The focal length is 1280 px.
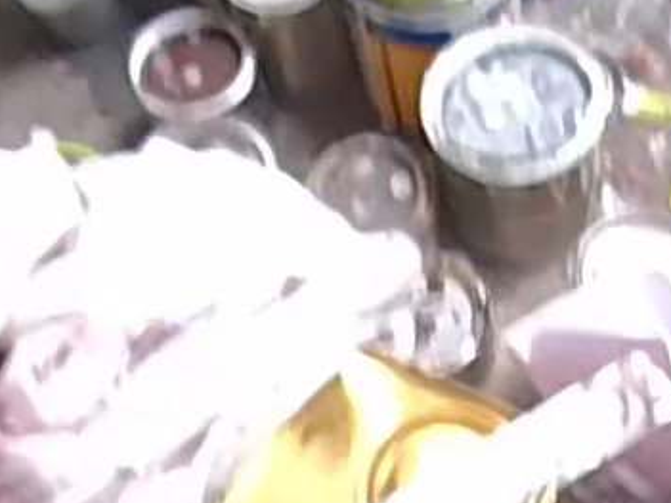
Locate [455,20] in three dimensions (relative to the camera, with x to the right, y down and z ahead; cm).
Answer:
(6.8, -13.1, 72.1)

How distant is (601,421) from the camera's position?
456 mm

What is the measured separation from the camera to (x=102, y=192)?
22.20 inches

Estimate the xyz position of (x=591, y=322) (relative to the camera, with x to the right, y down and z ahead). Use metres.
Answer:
(0.121, 0.034, 0.598)

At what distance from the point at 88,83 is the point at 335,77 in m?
0.166

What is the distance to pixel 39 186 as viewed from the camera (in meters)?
0.558

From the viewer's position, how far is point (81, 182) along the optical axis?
0.561m

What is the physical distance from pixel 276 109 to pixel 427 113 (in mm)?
172

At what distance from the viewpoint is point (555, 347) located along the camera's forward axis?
602mm

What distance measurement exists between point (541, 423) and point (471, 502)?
1.51 inches

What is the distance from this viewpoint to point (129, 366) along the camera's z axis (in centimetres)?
51.7

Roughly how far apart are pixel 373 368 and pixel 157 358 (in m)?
0.090

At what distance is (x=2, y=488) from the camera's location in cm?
49.7

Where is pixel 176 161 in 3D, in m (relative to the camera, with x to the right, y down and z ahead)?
(-0.069, -0.040, 0.586)

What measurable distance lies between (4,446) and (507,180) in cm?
30.3

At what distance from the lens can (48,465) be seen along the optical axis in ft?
1.619

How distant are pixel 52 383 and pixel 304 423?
0.103 metres

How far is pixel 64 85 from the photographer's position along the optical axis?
0.883 metres
